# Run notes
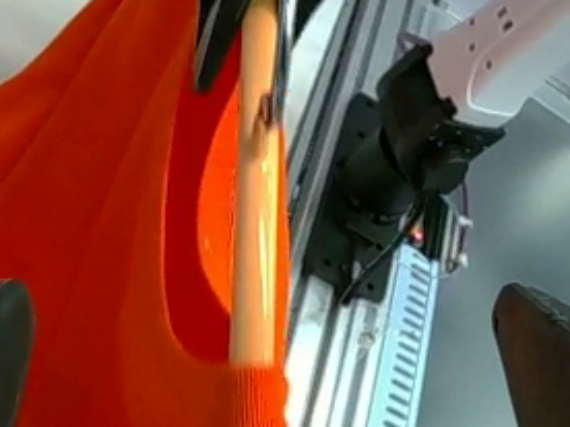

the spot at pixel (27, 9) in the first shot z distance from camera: 0.595 meters
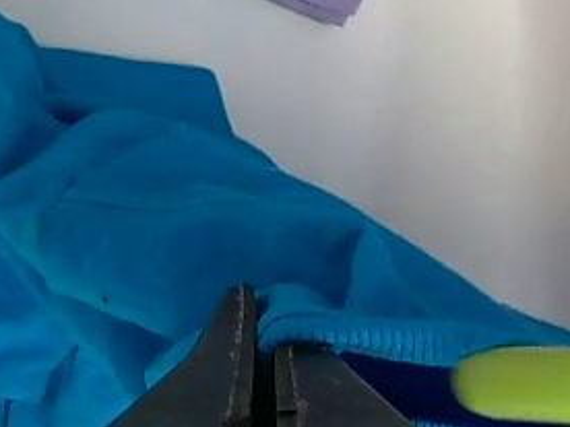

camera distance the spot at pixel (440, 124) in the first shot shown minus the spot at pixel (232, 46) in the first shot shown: 0.285 meters
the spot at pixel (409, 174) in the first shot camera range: 0.586 meters
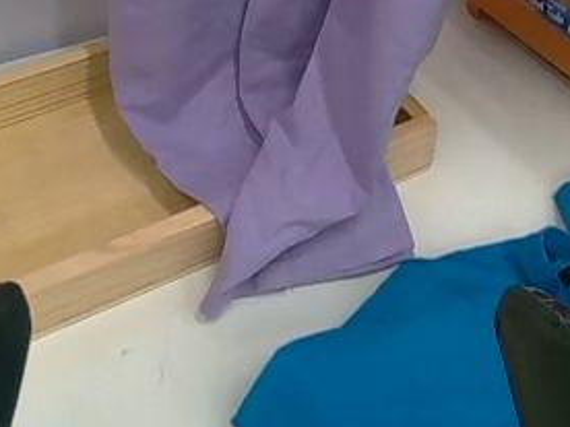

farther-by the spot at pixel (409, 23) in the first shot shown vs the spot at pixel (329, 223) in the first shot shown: 0.202 meters
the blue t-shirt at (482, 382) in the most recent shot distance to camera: 0.513 meters
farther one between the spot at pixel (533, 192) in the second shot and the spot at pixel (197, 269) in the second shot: The spot at pixel (533, 192) in the second shot
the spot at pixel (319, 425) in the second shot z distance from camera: 0.078 meters
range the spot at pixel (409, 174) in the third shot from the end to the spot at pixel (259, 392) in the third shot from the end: 0.411 meters
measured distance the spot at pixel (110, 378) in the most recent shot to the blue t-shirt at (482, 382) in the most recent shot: 0.251 meters
